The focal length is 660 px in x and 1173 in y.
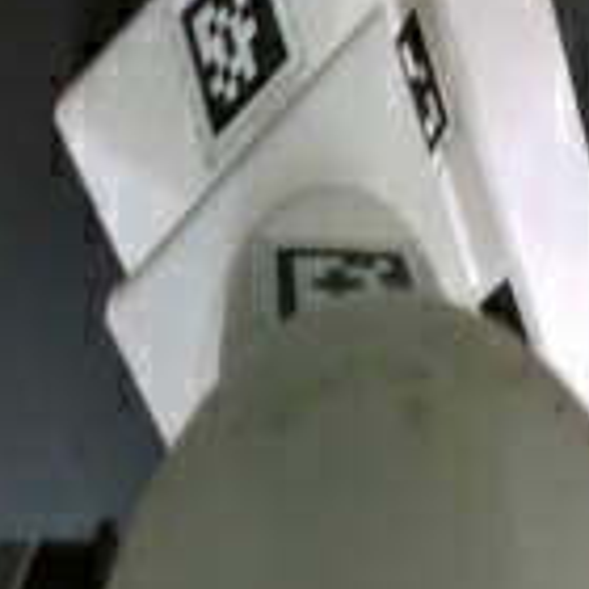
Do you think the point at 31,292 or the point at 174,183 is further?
the point at 31,292

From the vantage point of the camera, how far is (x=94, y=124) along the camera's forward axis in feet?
0.52

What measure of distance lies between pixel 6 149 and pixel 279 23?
0.246 feet

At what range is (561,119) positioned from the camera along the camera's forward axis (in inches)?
5.84

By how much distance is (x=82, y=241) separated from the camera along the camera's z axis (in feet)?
0.59

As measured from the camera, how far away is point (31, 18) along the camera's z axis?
167mm

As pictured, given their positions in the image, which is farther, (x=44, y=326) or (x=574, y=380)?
(x=44, y=326)

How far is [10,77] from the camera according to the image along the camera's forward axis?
0.17 m

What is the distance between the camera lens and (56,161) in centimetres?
17.6

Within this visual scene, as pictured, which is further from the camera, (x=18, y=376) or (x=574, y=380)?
(x=18, y=376)

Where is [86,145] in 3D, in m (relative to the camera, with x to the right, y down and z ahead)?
(-0.049, -0.020, 0.159)

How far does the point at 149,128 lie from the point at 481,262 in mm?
88

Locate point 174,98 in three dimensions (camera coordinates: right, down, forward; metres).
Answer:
(-0.028, -0.026, 0.156)

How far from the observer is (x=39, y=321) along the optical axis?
7.32 inches

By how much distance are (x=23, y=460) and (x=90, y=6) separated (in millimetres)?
78

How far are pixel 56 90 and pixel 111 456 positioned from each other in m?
0.06

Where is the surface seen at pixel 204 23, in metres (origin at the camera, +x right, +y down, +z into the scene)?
(-0.021, -0.035, 0.153)

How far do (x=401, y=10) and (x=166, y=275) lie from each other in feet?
0.23

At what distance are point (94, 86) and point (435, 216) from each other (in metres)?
0.08

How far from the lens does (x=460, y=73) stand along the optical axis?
0.15 m

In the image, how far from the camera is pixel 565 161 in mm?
151
